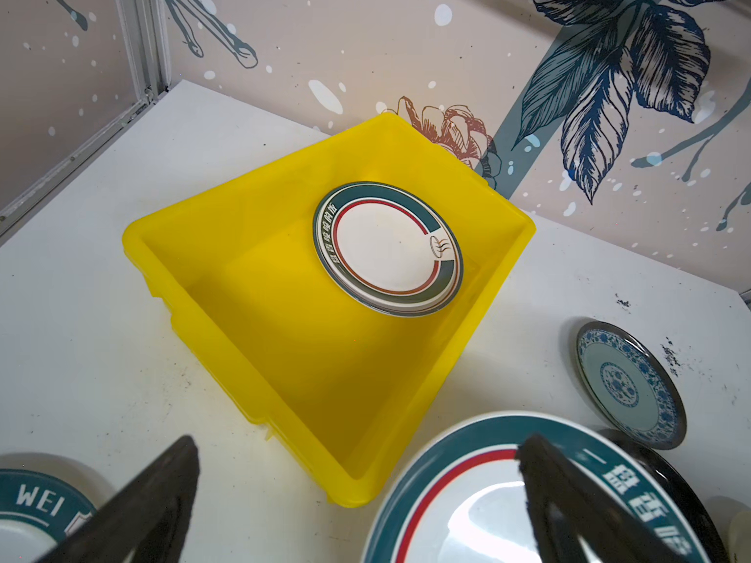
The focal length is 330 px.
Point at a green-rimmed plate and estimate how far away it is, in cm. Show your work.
Position in the image: (384, 242)
Endpoints: (319, 203), (455, 294)
Size in the image = √((455 − 319)² + (294 − 203)²) = 164 px
Physical size ≈ 19.4 cm
Distance = focal length × physical size ÷ size in the image = 330 × 19.4 ÷ 164 = 39.0 cm
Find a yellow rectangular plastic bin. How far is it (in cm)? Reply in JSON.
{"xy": [332, 370], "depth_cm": 32.5}
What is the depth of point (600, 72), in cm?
46.2
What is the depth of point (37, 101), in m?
0.374
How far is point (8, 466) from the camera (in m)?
0.224
